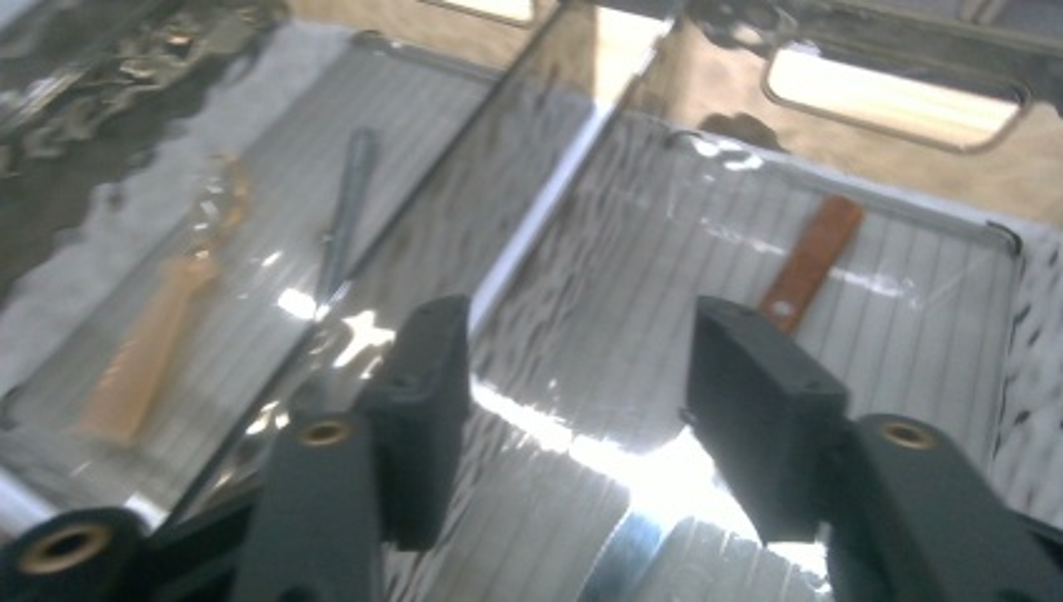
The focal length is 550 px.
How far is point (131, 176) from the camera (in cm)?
23.0
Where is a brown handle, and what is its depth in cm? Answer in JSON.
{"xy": [813, 264], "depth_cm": 21.1}
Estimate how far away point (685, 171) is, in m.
0.248
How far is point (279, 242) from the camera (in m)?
0.246
